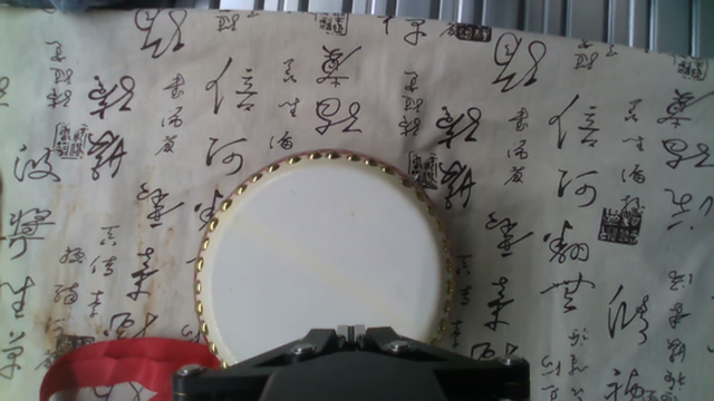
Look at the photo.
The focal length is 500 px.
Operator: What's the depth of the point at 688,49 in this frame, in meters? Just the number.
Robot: 0.446
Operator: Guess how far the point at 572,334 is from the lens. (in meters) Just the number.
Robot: 0.412
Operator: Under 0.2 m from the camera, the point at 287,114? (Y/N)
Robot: N
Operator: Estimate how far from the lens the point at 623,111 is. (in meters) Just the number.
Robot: 0.429
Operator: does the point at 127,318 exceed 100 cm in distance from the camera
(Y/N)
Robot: N
